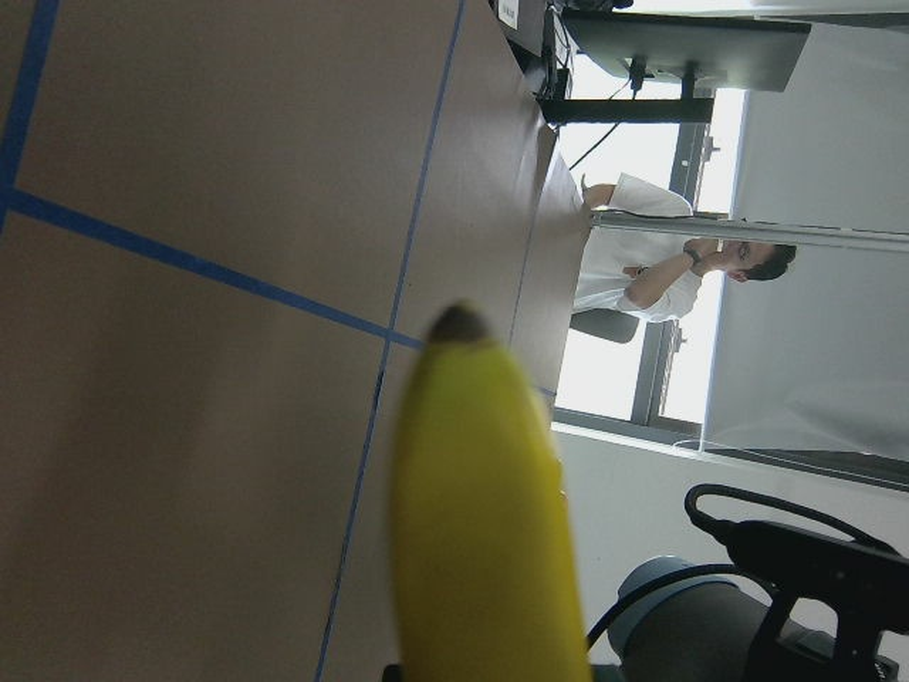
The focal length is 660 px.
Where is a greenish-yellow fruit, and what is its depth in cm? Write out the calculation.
Position in the image: (487, 604)
Edge pixels: (392, 508), (560, 488)
Size in the image = sqrt((560 - 392)^2 + (508 - 488)^2) = 169 px
True size ≈ 3.3 cm
Depth = focal length * true size / size in the image = 660 * 3.3 / 169 = 12.9 cm
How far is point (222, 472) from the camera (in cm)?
45.9
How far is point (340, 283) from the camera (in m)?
0.558
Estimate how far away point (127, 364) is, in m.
0.370
